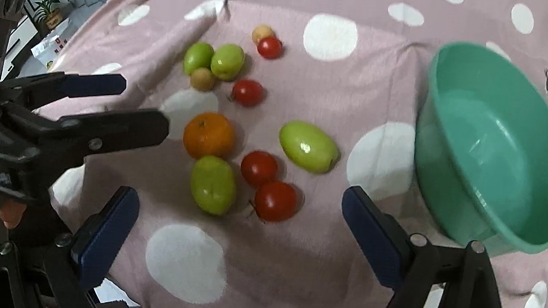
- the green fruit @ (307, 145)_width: 3.4 cm.
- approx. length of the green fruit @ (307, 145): 5.2 cm.
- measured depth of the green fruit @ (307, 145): 18.3 cm.
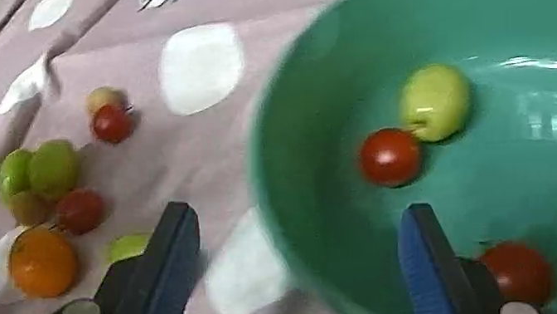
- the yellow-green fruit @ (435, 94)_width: 3.6 cm.
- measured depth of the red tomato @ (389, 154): 24.2 cm.
